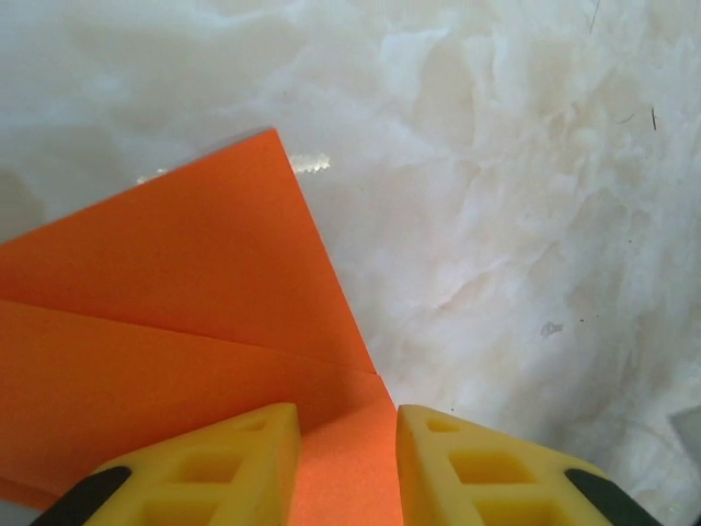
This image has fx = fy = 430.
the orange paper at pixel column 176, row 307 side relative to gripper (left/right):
left
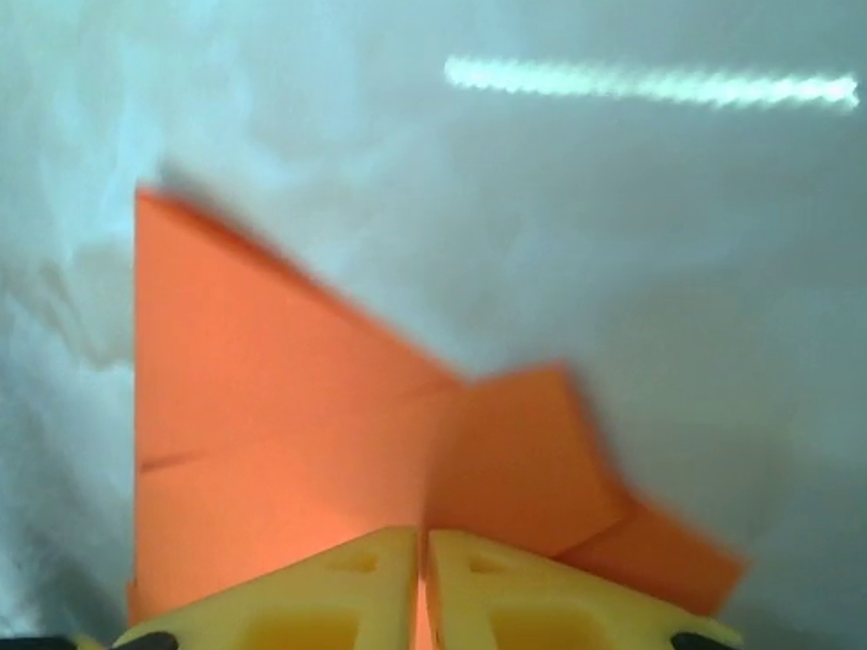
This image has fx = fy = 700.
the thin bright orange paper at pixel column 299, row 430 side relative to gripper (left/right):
left
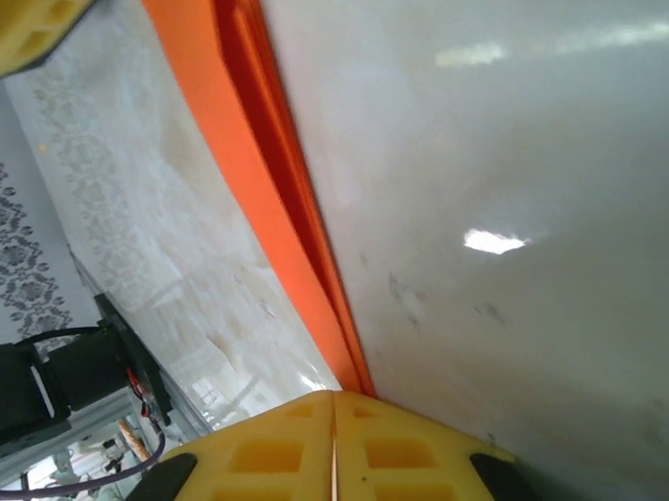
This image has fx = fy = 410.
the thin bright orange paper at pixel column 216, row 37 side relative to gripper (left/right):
left
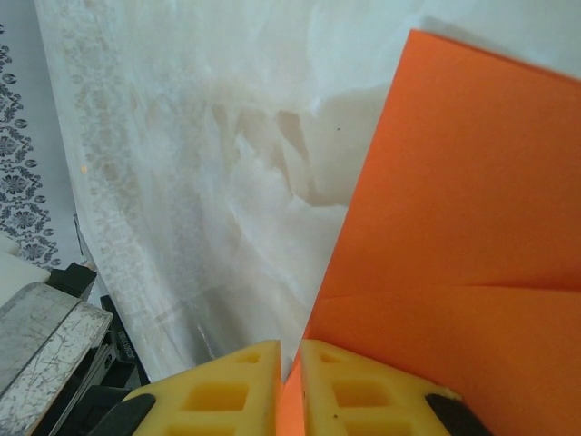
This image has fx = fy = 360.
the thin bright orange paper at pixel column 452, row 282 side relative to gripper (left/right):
right
